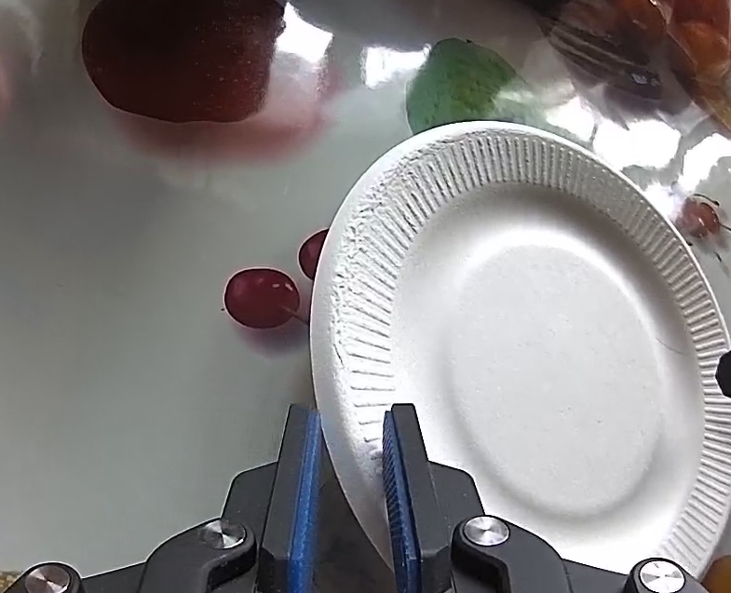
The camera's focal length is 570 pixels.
* **the spot at (x=399, y=49) distance from viewpoint:** 22.2 cm
* **the spot at (x=363, y=505) distance from viewpoint:** 11.9 cm
* **the spot at (x=453, y=392) distance from viewpoint:** 15.6 cm
* **the spot at (x=592, y=512) distance from viewpoint:** 15.4 cm
